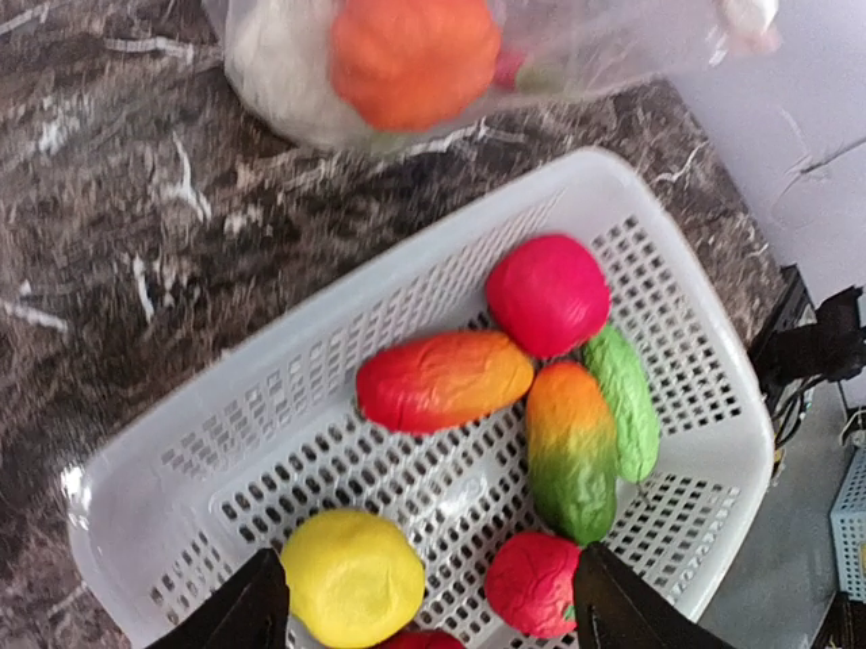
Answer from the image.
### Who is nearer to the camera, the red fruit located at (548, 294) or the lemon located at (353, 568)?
the lemon

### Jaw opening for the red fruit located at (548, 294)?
approximately 2.7 inches

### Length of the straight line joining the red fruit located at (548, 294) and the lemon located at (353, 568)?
approximately 7.0 inches

